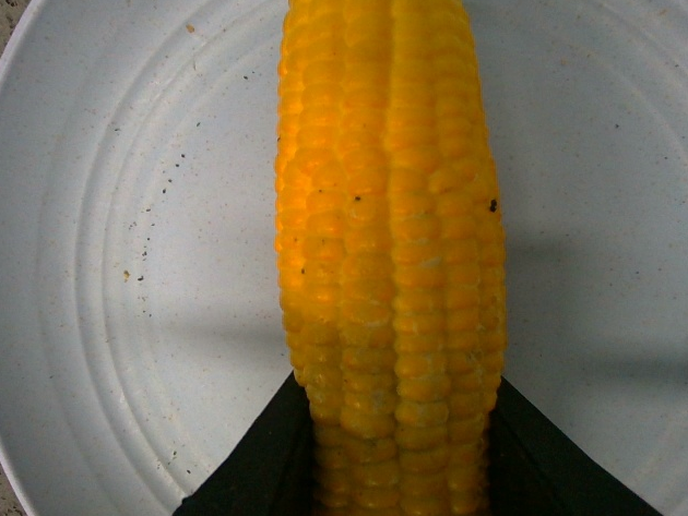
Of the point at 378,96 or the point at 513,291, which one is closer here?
the point at 378,96

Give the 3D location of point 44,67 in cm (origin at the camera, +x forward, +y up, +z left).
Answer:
(10.3, 4.5, 7.1)

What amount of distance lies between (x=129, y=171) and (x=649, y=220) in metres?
0.135

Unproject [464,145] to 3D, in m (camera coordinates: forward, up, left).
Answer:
(0.071, 0.018, -0.020)

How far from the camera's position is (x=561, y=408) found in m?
0.113

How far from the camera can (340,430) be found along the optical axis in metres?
0.072

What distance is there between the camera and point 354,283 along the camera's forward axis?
0.069 meters

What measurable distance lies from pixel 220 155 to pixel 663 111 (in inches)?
4.33

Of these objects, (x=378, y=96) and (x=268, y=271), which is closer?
(x=378, y=96)

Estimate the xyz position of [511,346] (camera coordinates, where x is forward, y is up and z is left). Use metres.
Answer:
(0.113, -0.023, -0.044)

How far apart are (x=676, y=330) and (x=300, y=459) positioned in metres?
0.097

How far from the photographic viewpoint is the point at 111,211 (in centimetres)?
12.1

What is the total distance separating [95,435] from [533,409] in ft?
0.395

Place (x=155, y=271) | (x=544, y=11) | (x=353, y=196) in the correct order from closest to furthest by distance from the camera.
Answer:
(x=353, y=196) → (x=544, y=11) → (x=155, y=271)

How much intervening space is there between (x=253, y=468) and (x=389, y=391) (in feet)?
0.078

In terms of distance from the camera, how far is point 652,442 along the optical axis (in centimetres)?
10.9

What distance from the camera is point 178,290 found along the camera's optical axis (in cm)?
12.5

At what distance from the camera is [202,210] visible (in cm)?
12.1

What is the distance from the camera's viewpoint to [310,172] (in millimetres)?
72

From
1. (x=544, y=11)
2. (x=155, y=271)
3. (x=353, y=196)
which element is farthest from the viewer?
(x=155, y=271)

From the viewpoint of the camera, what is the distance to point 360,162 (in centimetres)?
6.9

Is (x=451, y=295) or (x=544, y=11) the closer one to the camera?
(x=451, y=295)
